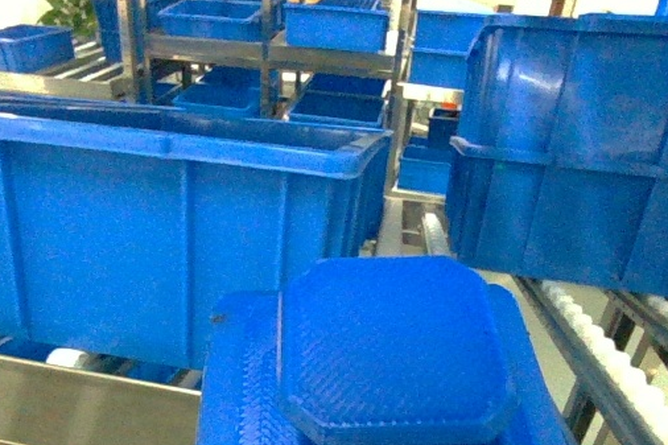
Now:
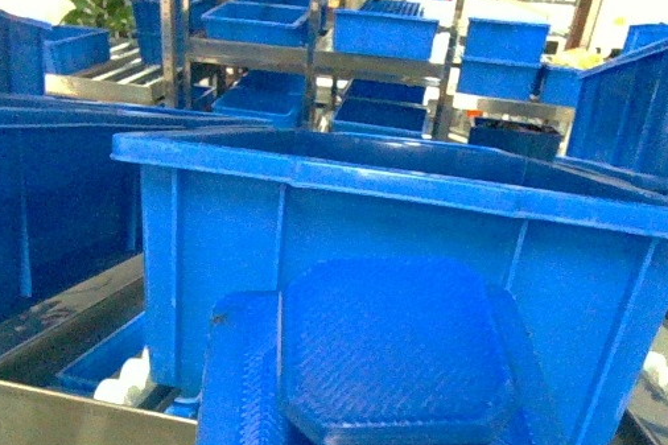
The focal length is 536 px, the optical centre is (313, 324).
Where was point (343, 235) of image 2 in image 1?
[45, 184]
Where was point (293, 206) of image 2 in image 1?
[1, 160]
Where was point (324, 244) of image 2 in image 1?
[32, 192]
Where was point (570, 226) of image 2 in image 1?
[212, 168]
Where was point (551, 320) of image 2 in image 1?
[218, 251]
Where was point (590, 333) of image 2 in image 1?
[252, 262]
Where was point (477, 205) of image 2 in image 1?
[128, 151]
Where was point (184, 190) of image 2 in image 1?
out of view
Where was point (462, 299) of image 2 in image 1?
on the gripper
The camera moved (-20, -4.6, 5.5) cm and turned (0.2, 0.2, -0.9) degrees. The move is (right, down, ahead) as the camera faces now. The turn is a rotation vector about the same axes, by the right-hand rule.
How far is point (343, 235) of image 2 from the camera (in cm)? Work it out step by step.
Match in image 1: (45, 184)
Lens distortion: small
Without the rotation = (45, 184) rotated by (-0.2, -0.2, 0.9) degrees = (45, 182)
Parallax in x = 45 - 343 = -298 px
Pixels from centre = 45 - 313 = -268 px
Depth = (focal length · move right - pixels from centre · move ahead) / parallax = (536 · (-20) - (-268) · 5.5) / (-298) = (-10720 - (-1474)) / (-298) = -9246 / (-298) = 31.0 cm
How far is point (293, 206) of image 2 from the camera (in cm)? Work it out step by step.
Match in image 1: (1, 160)
Lens distortion: small
Without the rotation = (1, 160) rotated by (-0.2, -0.2, 0.9) degrees = (1, 157)
Parallax in x = 1 - 293 = -292 px
Pixels from centre = 1 - 313 = -312 px
Depth = (focal length · move right - pixels from centre · move ahead) / parallax = (536 · (-20) - (-312) · 5.5) / (-292) = (-10720 - (-1716)) / (-292) = -9004 / (-292) = 30.8 cm
